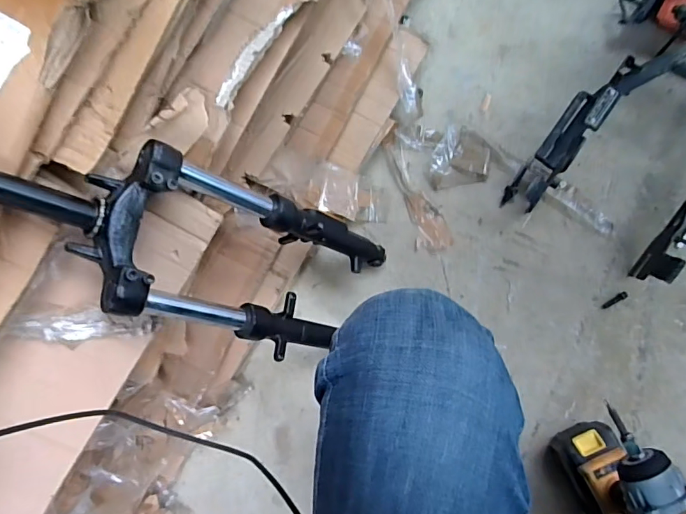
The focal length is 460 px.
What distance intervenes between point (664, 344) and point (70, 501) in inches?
33.38

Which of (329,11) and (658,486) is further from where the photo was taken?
(329,11)

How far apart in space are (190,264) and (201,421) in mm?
280

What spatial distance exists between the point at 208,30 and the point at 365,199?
308 millimetres

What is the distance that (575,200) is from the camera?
2.284ft

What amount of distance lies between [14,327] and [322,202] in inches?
15.97

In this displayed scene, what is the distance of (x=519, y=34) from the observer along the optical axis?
0.777m

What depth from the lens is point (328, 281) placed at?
0.749 metres

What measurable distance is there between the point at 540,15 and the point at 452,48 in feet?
0.521

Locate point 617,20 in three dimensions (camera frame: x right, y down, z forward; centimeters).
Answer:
(45.2, -38.6, 74.8)

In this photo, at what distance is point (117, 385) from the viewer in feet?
1.687

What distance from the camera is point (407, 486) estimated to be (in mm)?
227

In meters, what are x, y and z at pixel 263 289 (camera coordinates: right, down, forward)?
(-0.119, 0.053, 0.722)

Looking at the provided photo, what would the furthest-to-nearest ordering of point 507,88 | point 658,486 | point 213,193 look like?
point 507,88 → point 213,193 → point 658,486

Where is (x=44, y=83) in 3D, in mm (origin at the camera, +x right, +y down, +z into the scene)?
(-267, -154, 458)

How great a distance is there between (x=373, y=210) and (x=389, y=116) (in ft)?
0.497

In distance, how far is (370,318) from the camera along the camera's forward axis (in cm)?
25.9

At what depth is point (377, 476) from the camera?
9.19 inches

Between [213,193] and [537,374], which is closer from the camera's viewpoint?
[213,193]

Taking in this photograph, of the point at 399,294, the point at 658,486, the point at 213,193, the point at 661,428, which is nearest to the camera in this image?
the point at 399,294

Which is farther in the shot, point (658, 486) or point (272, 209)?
point (272, 209)

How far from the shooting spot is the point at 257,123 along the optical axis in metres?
0.689

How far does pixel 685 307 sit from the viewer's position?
0.647m
